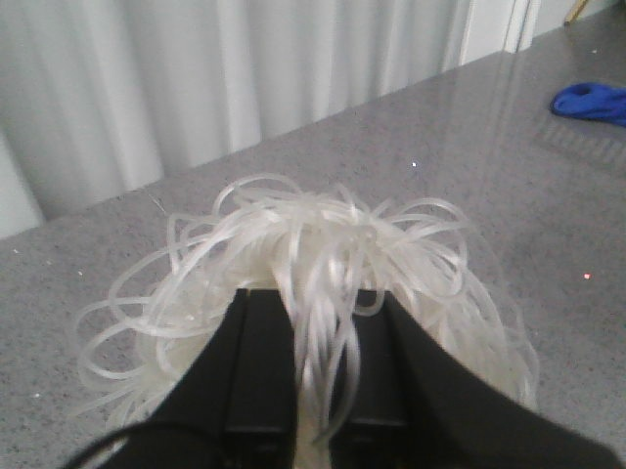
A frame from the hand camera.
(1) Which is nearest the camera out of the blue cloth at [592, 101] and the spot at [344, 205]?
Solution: The spot at [344, 205]
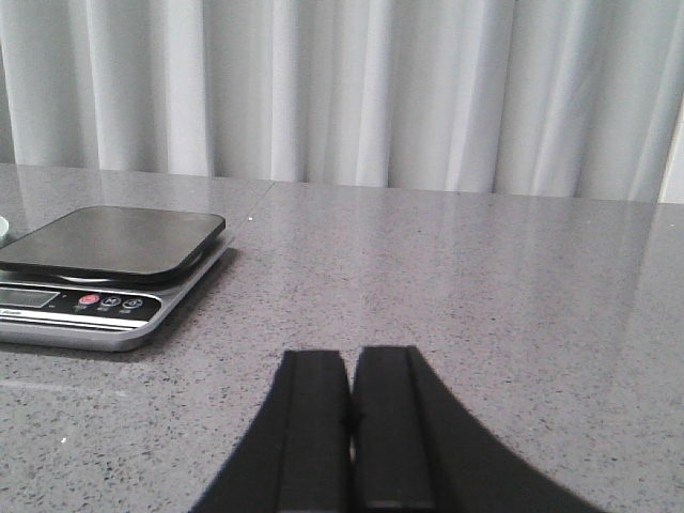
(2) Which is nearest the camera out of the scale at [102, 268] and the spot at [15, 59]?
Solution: The scale at [102, 268]
